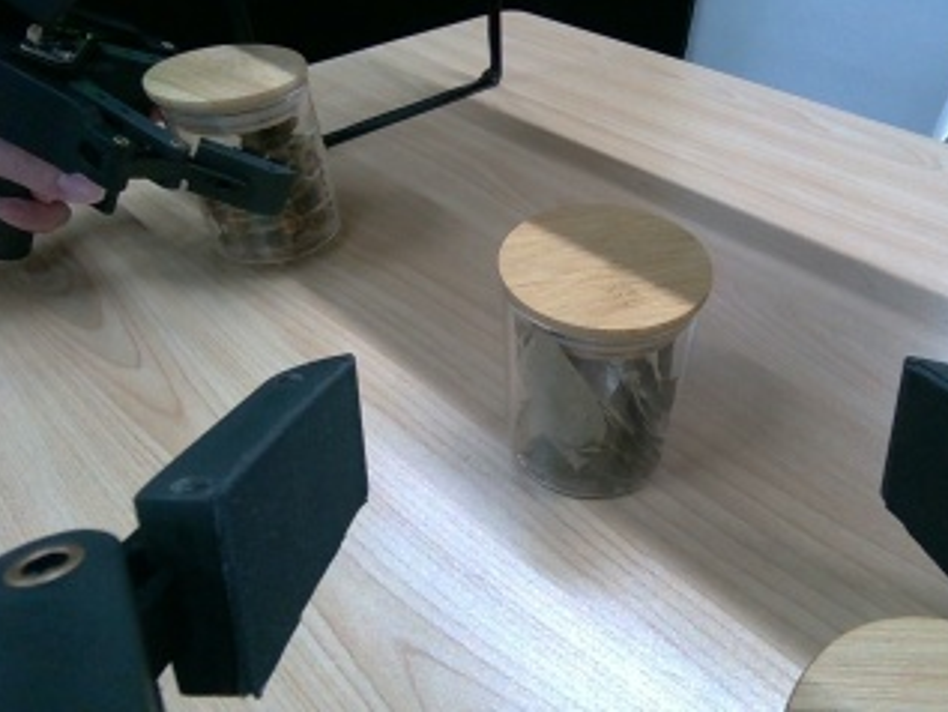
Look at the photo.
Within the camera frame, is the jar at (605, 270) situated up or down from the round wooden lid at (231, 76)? Down.
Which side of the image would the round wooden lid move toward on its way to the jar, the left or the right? Right.
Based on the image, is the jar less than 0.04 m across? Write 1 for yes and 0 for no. 0
